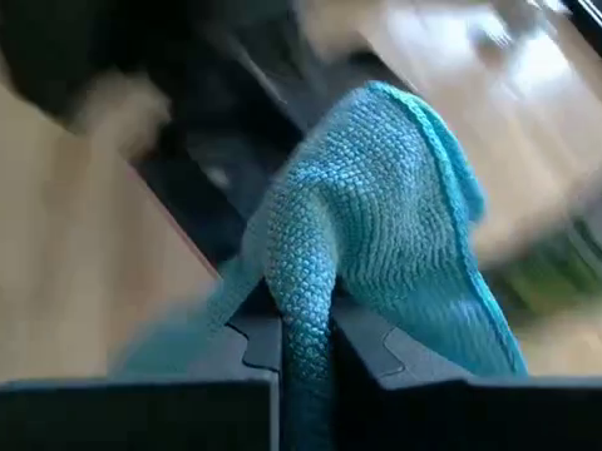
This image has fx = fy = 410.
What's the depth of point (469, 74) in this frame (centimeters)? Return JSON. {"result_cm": 45.7}
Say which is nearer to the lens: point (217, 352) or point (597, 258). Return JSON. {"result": "point (217, 352)"}
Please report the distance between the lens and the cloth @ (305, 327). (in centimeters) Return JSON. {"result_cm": 7.9}
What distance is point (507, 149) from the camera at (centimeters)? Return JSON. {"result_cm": 40.5}
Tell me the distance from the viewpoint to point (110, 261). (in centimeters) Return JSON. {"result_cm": 26.2}
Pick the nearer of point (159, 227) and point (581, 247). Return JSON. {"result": "point (581, 247)"}
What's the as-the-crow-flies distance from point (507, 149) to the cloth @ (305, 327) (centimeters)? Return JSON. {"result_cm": 39.2}
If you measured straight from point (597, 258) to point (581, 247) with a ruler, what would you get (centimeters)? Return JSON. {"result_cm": 0.9}
